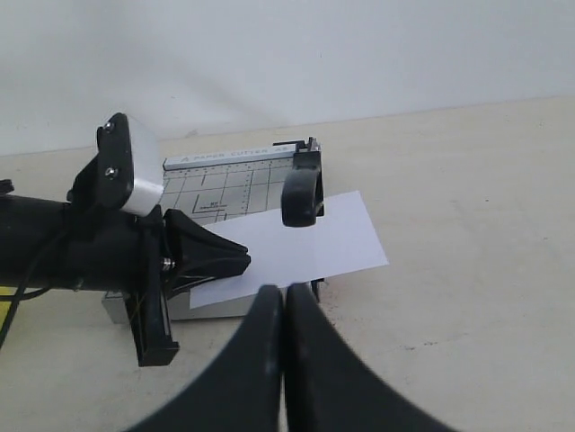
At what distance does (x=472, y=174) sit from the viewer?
1.646 feet

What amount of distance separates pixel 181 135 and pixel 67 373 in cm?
40.1

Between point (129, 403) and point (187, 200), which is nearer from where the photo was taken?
point (129, 403)

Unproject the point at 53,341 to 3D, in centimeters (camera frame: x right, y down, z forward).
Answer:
(-20.5, 12.7, 39.4)

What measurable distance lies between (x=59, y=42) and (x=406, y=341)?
1.905 ft

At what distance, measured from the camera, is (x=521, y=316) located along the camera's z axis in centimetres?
34.4

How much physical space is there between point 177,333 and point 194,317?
20 millimetres

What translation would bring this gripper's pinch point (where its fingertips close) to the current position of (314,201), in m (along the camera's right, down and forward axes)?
(0.016, -0.030, 0.116)

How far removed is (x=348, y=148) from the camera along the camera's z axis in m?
0.589

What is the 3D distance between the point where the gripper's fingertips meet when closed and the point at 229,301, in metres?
0.256

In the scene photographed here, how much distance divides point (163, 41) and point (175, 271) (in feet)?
1.324

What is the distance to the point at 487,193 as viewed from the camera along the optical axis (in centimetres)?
47.0

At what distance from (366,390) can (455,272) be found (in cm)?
34.8

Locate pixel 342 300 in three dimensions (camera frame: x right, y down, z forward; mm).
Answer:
(49, 89, 383)

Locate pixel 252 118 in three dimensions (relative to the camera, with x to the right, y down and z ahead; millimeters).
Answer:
(-50, -118, 663)

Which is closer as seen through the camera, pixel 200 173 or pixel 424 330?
pixel 424 330

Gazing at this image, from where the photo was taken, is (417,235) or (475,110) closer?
(417,235)

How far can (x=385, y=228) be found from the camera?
0.449m

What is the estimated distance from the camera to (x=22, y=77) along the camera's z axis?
0.645 meters

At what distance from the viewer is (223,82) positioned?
24.85 inches

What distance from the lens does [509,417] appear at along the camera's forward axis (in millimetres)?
286

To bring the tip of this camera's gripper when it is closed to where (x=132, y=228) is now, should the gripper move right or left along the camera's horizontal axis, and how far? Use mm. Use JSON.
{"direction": "left", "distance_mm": 100}

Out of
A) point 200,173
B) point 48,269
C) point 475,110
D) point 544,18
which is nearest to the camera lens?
point 48,269

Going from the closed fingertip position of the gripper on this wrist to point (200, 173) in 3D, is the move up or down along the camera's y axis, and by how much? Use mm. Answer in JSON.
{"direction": "up", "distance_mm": 60}

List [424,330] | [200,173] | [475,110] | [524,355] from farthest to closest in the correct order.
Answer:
[475,110] > [200,173] > [424,330] > [524,355]

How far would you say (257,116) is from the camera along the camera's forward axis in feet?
2.169

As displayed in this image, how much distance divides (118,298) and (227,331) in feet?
0.314
